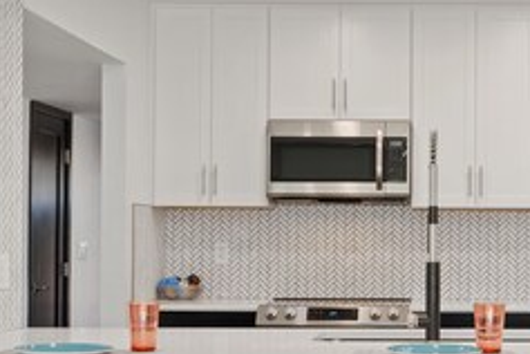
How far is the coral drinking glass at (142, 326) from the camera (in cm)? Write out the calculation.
Edge pixels: (143, 301), (143, 352)
Real size ~ 14.5 cm
Apparent size = 352 - 301 = 51 px
Focal length ~ 1060 px
Distance from the camera = focal length * real size / apparent size = 1060 * 14.5 / 51 = 301.4 cm
